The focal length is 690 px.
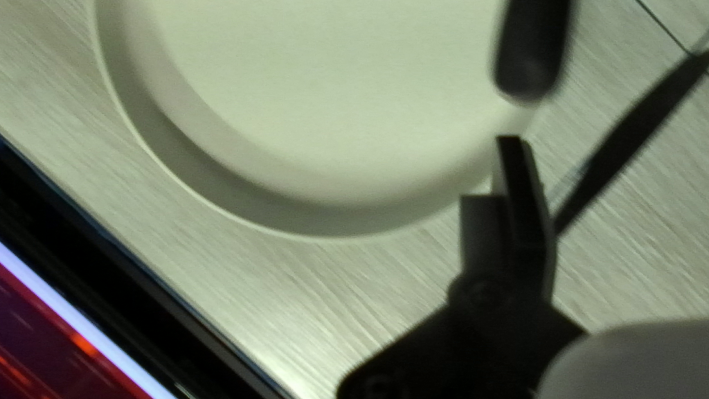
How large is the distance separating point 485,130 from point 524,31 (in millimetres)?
231

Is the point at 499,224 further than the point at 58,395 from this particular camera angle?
No

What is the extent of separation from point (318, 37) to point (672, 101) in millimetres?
208

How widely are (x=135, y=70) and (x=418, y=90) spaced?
15.6 cm

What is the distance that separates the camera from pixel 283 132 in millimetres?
401

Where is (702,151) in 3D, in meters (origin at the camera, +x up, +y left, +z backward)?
(0.028, -0.206, -0.385)

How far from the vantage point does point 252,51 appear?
1.302 ft

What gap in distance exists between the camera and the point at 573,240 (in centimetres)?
39.9

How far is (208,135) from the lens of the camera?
40.4 centimetres

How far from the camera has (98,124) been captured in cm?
41.2

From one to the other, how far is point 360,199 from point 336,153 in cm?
3.0

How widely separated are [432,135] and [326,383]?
16.1 cm

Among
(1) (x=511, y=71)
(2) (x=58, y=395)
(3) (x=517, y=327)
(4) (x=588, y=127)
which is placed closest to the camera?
(3) (x=517, y=327)

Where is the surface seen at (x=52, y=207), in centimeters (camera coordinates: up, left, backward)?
(-0.4, 17.1, -42.3)

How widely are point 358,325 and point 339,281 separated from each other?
2.9 cm

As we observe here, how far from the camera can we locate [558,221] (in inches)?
15.61

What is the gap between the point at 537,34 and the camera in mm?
160

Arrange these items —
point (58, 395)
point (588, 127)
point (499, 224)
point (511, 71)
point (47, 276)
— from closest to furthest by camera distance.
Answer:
point (499, 224) → point (511, 71) → point (588, 127) → point (47, 276) → point (58, 395)

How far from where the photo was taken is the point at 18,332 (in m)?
0.453

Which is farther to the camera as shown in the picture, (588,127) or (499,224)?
(588,127)

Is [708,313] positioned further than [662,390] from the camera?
Yes

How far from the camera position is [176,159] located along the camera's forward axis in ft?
1.292

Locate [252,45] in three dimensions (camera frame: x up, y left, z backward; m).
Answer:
(0.087, 0.056, -0.396)
